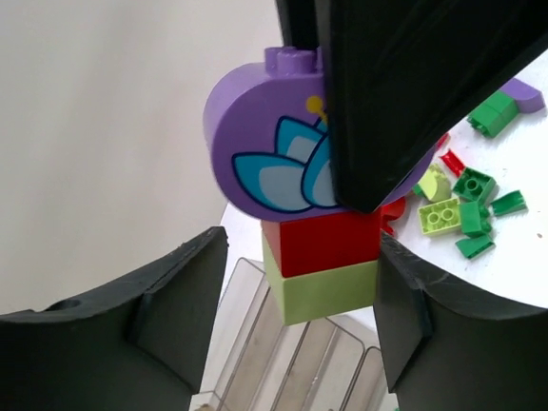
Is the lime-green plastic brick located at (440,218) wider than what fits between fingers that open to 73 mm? No.
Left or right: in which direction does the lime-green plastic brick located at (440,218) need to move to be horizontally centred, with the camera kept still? Left.
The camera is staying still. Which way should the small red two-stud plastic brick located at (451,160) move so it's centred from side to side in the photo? Left.
